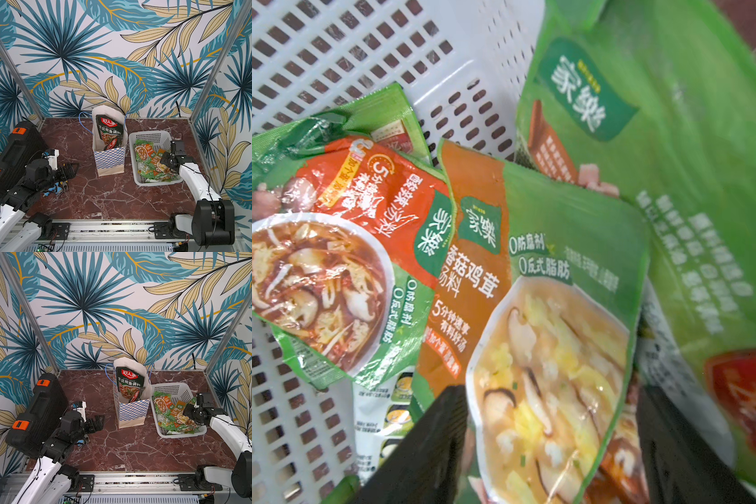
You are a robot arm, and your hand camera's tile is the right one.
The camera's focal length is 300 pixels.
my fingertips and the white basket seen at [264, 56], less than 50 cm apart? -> yep
